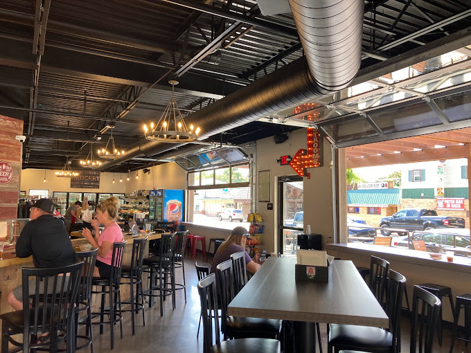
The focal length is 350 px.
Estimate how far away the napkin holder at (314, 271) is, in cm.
294.3
